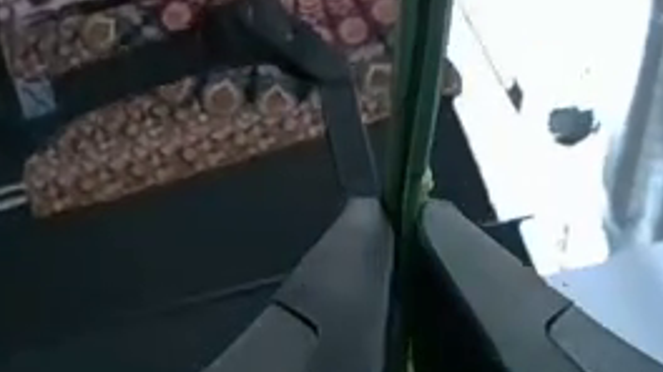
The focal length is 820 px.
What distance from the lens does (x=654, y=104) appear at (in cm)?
343.3

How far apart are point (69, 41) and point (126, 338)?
1135 mm

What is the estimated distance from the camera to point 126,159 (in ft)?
8.370

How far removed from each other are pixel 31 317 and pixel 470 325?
2326mm

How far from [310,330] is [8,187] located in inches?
104.85

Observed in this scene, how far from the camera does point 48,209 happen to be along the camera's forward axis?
8.043 feet

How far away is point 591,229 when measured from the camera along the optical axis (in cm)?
373.2

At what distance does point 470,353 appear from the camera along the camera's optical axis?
0.074 meters

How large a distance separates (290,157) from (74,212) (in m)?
0.665

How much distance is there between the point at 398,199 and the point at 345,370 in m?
0.042

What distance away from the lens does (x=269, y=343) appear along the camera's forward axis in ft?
0.224

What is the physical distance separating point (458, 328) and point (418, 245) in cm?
1.7

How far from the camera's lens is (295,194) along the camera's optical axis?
7.863 feet

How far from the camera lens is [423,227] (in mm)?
96

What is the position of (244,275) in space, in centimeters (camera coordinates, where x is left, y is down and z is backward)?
(23.7, 23.8, -225.2)

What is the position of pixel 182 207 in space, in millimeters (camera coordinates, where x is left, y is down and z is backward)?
(441, 59, -2414)

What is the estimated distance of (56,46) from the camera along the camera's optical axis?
2.757 meters

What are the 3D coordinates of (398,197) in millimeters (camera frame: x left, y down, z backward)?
(-8, 1, -105)
